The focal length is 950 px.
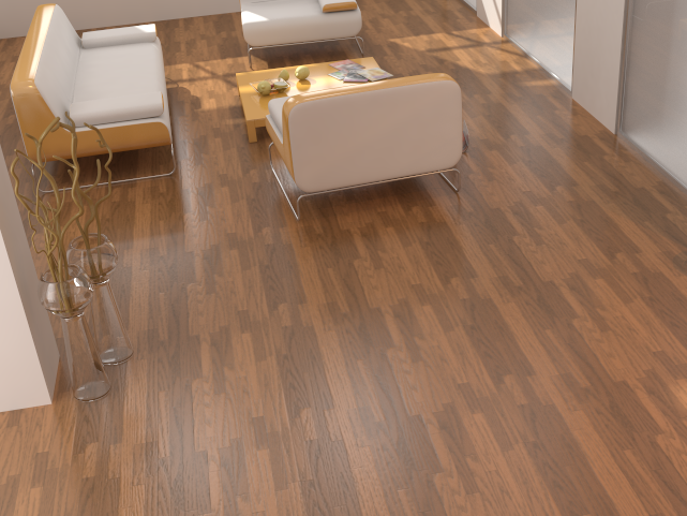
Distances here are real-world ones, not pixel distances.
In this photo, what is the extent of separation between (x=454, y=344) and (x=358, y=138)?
141 centimetres

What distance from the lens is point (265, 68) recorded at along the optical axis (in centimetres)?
746

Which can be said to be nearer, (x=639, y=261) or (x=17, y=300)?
(x=17, y=300)

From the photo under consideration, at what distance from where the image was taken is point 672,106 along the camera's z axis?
5014mm

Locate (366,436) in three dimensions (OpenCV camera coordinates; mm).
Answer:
(82, 647, 3426)

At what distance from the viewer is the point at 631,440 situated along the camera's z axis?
10.8 feet

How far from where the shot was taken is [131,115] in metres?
5.54

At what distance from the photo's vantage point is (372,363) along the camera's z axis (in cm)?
383

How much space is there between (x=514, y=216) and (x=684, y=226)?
0.83 metres

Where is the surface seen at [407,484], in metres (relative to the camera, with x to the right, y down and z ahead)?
(0.22, 0.77, 3.18)

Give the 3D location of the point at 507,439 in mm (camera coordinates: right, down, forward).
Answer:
(584, 645, 3348)

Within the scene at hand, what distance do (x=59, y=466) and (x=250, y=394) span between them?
0.76m

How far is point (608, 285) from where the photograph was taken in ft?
13.8

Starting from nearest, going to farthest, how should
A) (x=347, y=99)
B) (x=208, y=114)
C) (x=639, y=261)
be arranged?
1. (x=639, y=261)
2. (x=347, y=99)
3. (x=208, y=114)

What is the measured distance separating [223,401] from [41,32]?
3.58 m

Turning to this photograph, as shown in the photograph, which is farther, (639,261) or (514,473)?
(639,261)

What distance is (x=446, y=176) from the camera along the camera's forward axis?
540cm

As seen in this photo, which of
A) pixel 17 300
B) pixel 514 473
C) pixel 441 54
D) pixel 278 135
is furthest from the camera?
pixel 441 54

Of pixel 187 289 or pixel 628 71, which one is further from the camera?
pixel 628 71

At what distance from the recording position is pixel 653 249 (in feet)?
14.7

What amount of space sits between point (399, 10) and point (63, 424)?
604 centimetres

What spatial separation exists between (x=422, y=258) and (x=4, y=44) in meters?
5.65

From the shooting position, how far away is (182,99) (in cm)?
695
